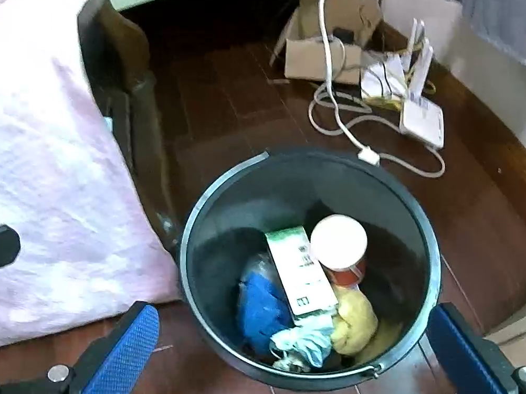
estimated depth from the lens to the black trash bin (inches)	15.0
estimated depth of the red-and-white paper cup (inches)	15.2
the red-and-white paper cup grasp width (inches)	2.5
